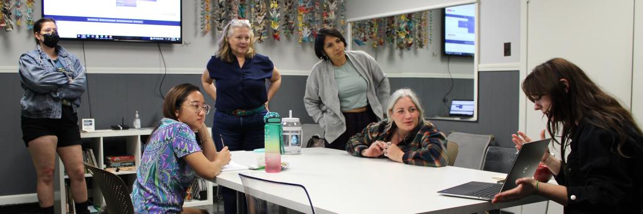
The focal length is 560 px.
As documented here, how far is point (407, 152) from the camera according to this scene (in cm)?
267

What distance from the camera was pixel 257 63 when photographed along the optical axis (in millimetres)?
3627

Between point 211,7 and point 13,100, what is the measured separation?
74.3 inches

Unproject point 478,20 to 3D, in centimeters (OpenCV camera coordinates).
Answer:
(130, -71, 461)

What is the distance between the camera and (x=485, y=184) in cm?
207

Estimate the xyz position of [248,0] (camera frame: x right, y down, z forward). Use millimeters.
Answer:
(-724, -1051, 5531)

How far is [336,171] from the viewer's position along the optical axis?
7.95 feet

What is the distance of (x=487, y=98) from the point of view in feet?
15.1

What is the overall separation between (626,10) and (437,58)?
204 centimetres

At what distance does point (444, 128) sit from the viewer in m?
5.00

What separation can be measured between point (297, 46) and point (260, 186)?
4.43m

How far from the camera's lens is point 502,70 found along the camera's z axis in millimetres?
4445

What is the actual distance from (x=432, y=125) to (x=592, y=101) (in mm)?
964

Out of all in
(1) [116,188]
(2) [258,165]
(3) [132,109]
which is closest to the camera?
(1) [116,188]

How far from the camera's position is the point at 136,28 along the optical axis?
4.89 meters

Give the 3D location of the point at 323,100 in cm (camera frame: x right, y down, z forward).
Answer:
(1, -4, 345)

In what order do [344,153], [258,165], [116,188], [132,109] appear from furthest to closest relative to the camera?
1. [132,109]
2. [344,153]
3. [258,165]
4. [116,188]

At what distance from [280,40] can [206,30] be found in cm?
82

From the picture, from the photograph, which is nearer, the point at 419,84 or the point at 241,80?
the point at 241,80

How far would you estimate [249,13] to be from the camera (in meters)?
5.57

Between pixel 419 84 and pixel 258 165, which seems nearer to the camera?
pixel 258 165

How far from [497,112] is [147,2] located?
3.12 metres

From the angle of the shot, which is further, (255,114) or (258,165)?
(255,114)
